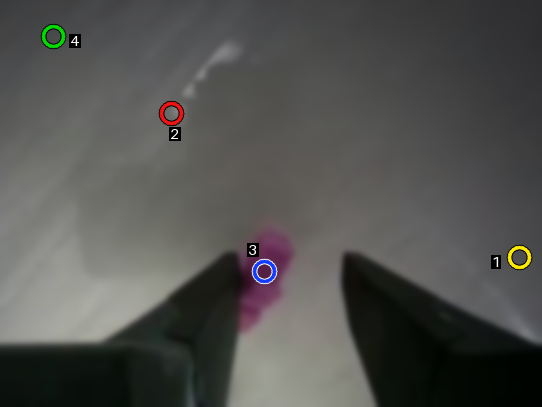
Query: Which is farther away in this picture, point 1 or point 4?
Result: Point 1
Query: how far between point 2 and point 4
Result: Around 0.039 m
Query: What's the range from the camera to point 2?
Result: Around 0.112 m
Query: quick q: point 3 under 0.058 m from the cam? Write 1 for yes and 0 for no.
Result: 0
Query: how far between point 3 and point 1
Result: Around 0.098 m
